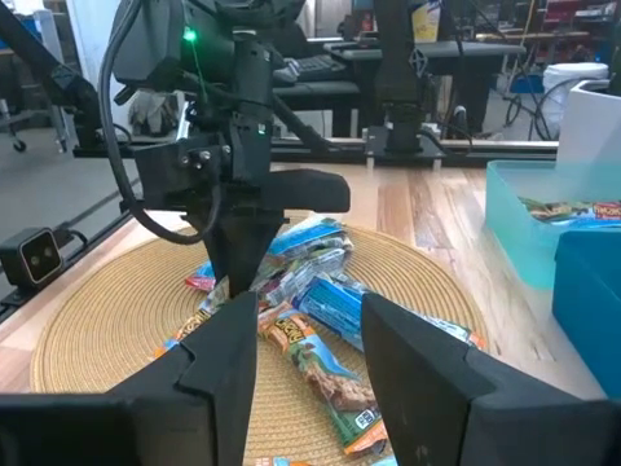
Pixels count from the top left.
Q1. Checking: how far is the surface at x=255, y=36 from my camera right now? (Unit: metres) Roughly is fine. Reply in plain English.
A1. The range from the camera to the surface at x=255, y=36 is 0.32m.

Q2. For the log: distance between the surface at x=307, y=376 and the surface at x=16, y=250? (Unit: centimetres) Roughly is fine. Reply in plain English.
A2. The surface at x=307, y=376 and the surface at x=16, y=250 sit about 29cm from each other.

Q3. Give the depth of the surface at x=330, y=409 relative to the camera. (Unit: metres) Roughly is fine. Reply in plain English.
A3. The surface at x=330, y=409 sits 0.26m from the camera.

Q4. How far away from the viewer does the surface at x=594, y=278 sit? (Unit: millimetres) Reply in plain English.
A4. The distance from the camera to the surface at x=594, y=278 is 302mm.

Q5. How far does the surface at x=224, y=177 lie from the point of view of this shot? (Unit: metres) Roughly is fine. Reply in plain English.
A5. Measured from the camera, the surface at x=224, y=177 is 0.30m away.

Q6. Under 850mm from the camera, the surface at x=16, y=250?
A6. Yes

